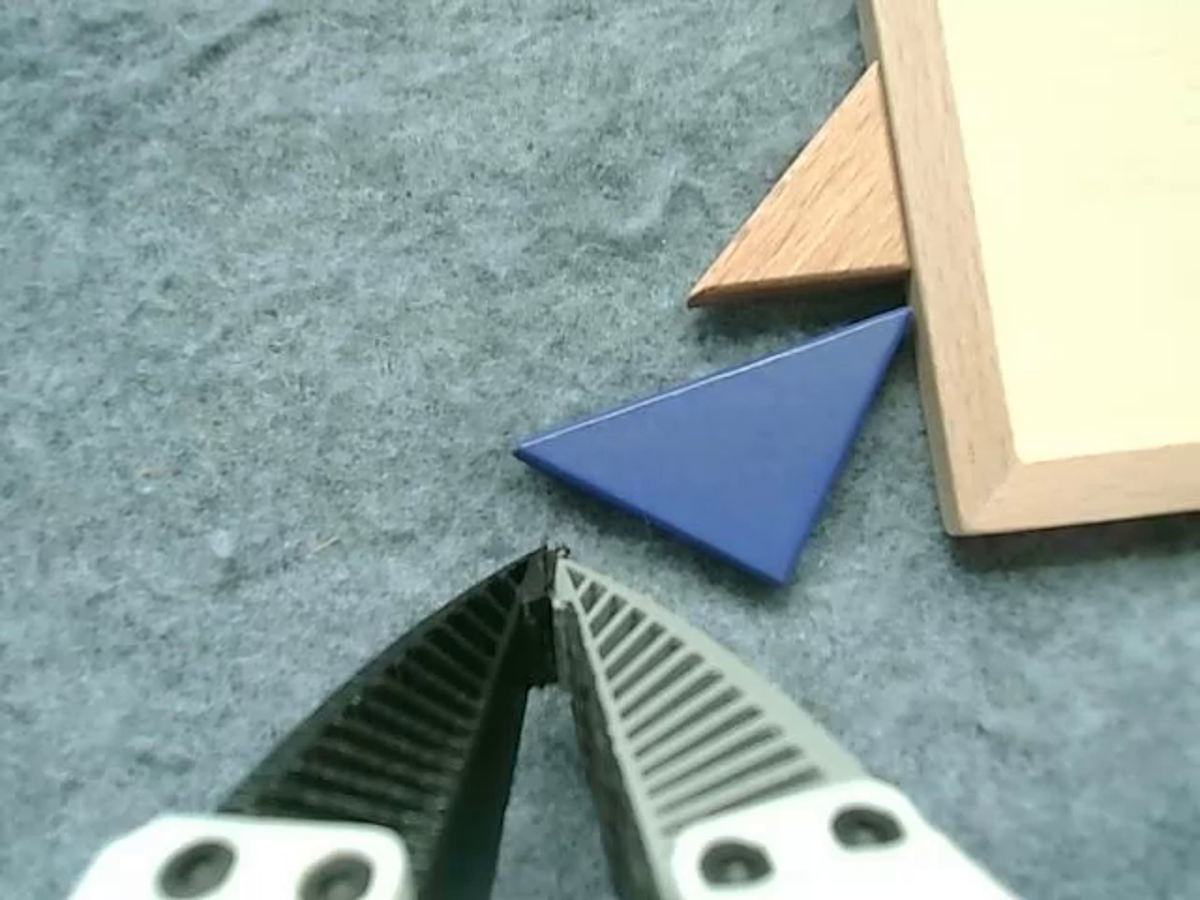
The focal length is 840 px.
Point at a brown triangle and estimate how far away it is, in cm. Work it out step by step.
Pixel: (827, 229)
Edges: (778, 181), (899, 278)
Apparent span = √((899 − 778)² + (278 − 181)²) = 155 px
Real span ≈ 2.4 cm
Depth = focal length × real span ÷ apparent span = 840 × 2.4 ÷ 155 = 13.0 cm
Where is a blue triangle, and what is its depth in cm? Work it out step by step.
Pixel: (732, 458)
Edges: (710, 377), (782, 582)
Apparent span = √((782 − 710)² + (582 − 377)²) = 217 px
Real span ≈ 3.3 cm
Depth = focal length × real span ÷ apparent span = 840 × 3.3 ÷ 217 = 12.8 cm
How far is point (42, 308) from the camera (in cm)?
15.6
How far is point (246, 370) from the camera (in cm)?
14.9
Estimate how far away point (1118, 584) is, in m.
0.129
